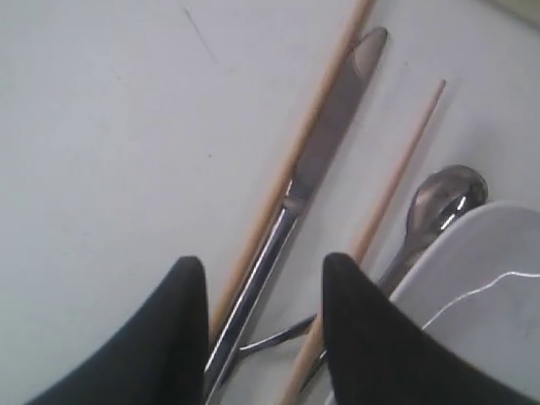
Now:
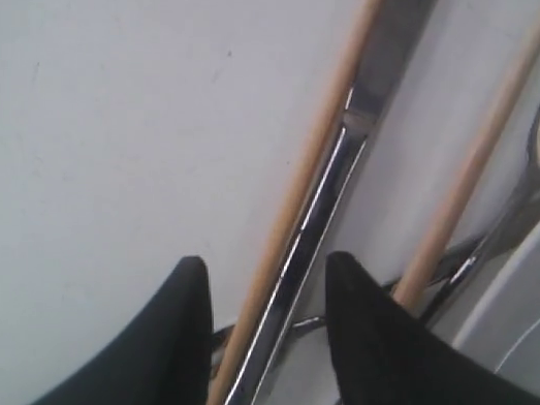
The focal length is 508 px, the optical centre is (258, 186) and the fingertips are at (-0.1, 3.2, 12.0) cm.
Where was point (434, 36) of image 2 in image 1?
[345, 152]
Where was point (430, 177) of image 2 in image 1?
[340, 245]
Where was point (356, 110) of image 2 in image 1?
[293, 196]
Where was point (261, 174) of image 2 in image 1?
[224, 238]
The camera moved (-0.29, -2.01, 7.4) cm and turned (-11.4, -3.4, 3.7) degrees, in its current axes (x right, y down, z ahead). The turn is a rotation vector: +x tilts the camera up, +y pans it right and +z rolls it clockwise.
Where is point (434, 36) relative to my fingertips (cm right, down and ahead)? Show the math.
In image 1: (345, 152)
Lens distortion: small
Without the rotation = (345, 152) rotated by (11.4, 3.4, -3.7) degrees = (374, 40)
Parallax in x = 374 - 434 = -60 px
Pixels from centre = 374 - 258 = 116 px
Depth = (focal length · move right - pixels from centre · move ahead) / parallax = (508 · (-0.29) - 116 · 7.4) / (-60) = (-147.32 - 858.4) / (-60) = -1005.72 / (-60) = 16.8 cm
Right of the camera = (x - centre x) · depth / focal length = (434 - 258) · 16.8 / 508 = 5.8 cm
Down from the camera = (y - centre y) · depth / focal length = (36 - 186) · 16.8 / 508 = -5.0 cm
From the fingertips = (right, down, depth) - fingertips = (5.8, -5.0, 16.8) - (-0.1, 3.2, 12.0) = (5.9, -8.2, 4.8) cm
Between the fingers? no
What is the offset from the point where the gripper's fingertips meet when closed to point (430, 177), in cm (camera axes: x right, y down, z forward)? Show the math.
In image 1: (340, 245)
Lens distortion: small
Without the rotation = (340, 245) rotated by (11.4, 3.4, -3.7) degrees = (372, 137)
Parallax in x = 372 - 430 = -58 px
Pixels from centre = 372 - 258 = 114 px
Depth = (focal length · move right - pixels from centre · move ahead) / parallax = (508 · (-0.29) - 114 · 7.4) / (-58) = (-147.32 - 843.6) / (-58) = -990.92 / (-58) = 17.1 cm
Right of the camera = (x - centre x) · depth / focal length = (430 - 258) · 17.1 / 508 = 5.8 cm
Down from the camera = (y - centre y) · depth / focal length = (177 - 186) · 17.1 / 508 = -0.3 cm
From the fingertips = (right, down, depth) - fingertips = (5.8, -0.3, 17.1) - (-0.1, 3.2, 12.0) = (5.9, -3.5, 5.1) cm
Between the fingers? no
